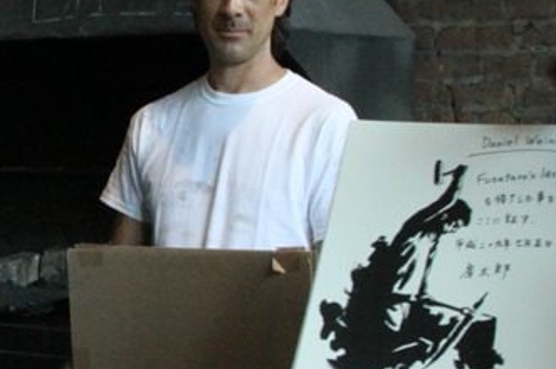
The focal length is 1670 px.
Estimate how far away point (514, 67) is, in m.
4.033
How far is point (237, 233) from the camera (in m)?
2.841
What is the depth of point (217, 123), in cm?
294.8
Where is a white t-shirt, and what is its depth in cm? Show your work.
Position in the image: (232, 166)
Opposite edges: (104, 190), (343, 146)
Apparent size = sqrt((343 - 104)**2 + (190 - 146)**2) = 243 px
Real size ~ 42.2 cm
Depth = focal length * real size / apparent size = 1670 * 42.2 / 243 = 290.0 cm
